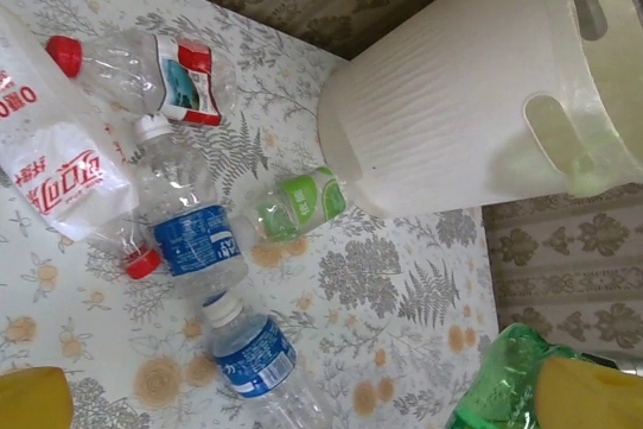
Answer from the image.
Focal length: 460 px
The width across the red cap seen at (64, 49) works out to 2.9 cm.
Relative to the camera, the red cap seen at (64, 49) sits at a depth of 35.4 cm.
